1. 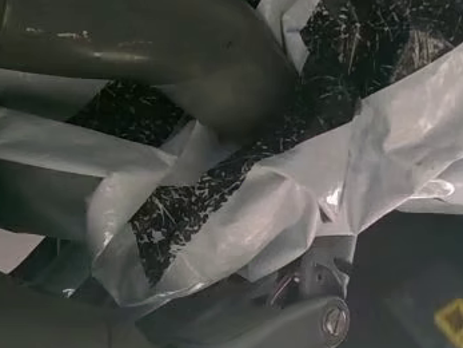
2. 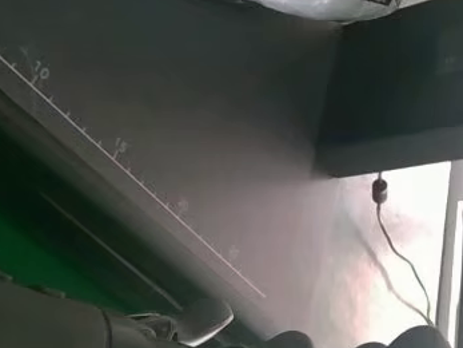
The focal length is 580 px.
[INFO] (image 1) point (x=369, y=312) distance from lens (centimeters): 33.3
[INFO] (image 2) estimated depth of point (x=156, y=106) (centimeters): 30.8
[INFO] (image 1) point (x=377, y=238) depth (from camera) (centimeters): 36.2
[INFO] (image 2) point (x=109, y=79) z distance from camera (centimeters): 28.5
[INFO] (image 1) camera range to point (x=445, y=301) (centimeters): 32.5
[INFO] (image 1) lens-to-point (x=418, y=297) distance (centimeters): 33.0
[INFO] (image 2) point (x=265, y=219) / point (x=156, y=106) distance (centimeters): 11.0
